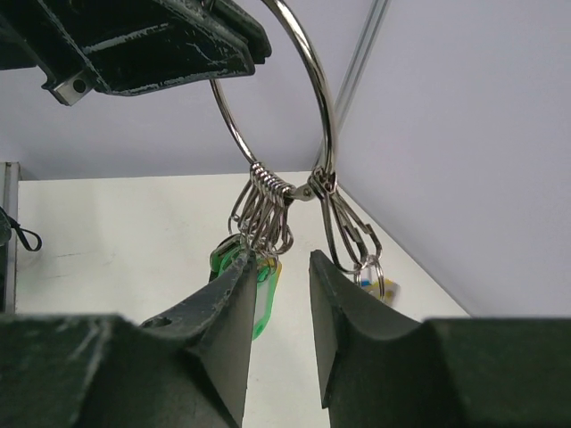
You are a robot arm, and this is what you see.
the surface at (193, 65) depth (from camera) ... 0.149 m.
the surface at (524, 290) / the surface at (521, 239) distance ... 0.090 m.
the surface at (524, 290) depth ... 0.604 m.
